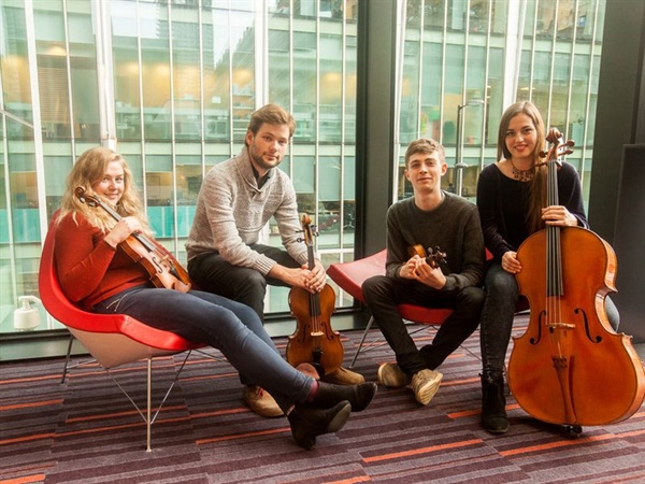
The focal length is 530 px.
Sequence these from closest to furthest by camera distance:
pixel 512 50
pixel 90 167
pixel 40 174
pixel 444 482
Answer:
pixel 444 482
pixel 90 167
pixel 40 174
pixel 512 50

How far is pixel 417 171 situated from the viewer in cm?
235

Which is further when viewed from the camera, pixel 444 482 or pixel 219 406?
pixel 219 406

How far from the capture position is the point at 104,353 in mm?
1873

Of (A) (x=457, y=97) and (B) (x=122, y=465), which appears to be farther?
(A) (x=457, y=97)

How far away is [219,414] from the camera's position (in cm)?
218

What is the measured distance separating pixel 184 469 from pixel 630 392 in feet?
4.87

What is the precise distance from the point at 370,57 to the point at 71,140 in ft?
5.90

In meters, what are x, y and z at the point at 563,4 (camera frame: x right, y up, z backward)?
(1.69, 1.66, -3.74)

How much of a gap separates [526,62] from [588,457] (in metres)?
2.91

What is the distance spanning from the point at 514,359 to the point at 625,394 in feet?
1.20

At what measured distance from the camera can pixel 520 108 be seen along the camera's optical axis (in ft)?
7.23

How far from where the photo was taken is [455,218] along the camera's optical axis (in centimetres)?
238

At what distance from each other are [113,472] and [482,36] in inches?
145

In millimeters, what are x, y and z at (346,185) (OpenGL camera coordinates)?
(158, 368, -3475)

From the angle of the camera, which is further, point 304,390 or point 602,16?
point 602,16

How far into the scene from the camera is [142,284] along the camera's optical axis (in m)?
2.10

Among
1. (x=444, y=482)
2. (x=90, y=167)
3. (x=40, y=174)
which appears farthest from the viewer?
(x=40, y=174)

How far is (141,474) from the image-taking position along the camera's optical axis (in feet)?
5.66

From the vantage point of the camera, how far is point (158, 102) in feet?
10.3

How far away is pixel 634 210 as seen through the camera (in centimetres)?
287

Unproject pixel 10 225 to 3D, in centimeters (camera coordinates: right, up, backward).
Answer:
(-174, 9, -298)

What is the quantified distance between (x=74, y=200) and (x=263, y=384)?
3.20 feet
